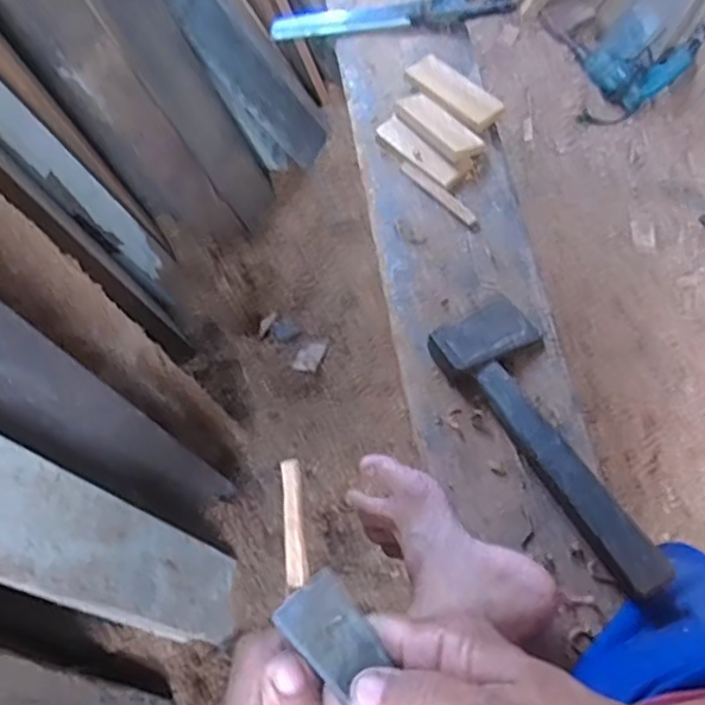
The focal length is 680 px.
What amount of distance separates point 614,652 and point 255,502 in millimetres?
656

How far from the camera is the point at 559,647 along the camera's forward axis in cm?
60.5

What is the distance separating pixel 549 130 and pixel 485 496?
1198mm

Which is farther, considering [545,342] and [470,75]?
[470,75]

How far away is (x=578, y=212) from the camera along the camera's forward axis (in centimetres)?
151.5

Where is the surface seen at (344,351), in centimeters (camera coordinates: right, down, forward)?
(-1.6, -0.2, 131.0)

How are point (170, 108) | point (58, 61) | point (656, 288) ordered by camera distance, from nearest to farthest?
point (58, 61)
point (170, 108)
point (656, 288)

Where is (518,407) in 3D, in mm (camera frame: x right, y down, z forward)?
(169, 56, 685)

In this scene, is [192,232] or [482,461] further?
[192,232]

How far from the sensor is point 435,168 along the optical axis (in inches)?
33.32

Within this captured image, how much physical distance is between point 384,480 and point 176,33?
936mm

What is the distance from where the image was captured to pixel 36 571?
0.718m

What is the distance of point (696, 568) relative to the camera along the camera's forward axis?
70.3 centimetres

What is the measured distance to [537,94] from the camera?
1.633 m

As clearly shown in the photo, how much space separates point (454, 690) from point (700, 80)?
1674 millimetres

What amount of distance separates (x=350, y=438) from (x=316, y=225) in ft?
1.765

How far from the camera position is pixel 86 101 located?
3.614 feet

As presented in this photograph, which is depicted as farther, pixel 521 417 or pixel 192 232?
pixel 192 232

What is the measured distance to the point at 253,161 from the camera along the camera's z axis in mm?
1451

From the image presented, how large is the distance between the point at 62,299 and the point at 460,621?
739 mm

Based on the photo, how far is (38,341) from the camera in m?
0.771

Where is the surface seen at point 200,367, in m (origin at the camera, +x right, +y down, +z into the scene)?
(-0.284, 0.029, 1.275)

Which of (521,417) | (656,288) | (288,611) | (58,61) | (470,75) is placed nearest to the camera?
(288,611)
